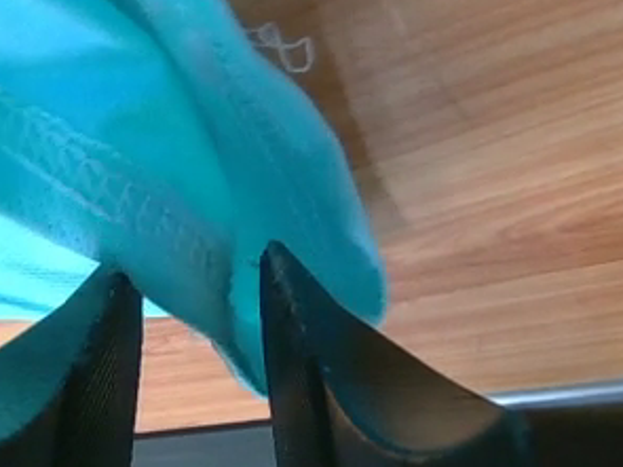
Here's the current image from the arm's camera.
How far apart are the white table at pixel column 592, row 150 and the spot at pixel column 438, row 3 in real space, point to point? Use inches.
Not in view.
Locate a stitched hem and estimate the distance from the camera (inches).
column 26, row 155, 5.3 inches
